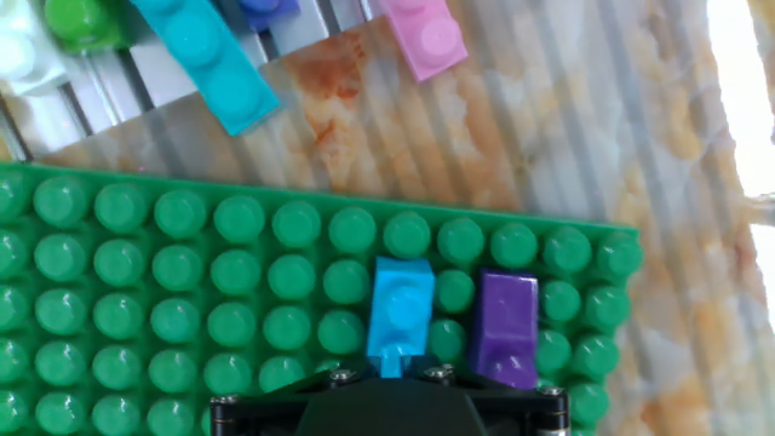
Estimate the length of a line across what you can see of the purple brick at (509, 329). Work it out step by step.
Physical size ≈ 3.6 cm
Edge pixels: (474, 329), (537, 329)
Size in pixels = 537 - 474 = 63 px
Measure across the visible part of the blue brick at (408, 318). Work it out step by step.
Physical size ≈ 3.1 cm
Edge pixels: (372, 314), (428, 321)
Size in pixels = √((428 - 372)² + (321 - 314)²) = 56 px
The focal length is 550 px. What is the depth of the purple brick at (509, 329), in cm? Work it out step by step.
Distance = focal length · physical size / size in pixels = 550 · 3.6 / 63 = 31.4 cm
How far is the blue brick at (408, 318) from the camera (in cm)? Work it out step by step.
Distance = focal length · physical size / size in pixels = 550 · 3.1 / 56 = 30.4 cm
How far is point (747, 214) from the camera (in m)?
0.372
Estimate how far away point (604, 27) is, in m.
0.340
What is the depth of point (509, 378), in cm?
29.8
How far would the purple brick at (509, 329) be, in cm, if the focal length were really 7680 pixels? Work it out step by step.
Distance = focal length · physical size / size in pixels = 7680 · 3.6 / 63 = 438.9 cm
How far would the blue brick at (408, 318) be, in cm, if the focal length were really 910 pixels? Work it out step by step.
Distance = focal length · physical size / size in pixels = 910 · 3.1 / 56 = 50.4 cm
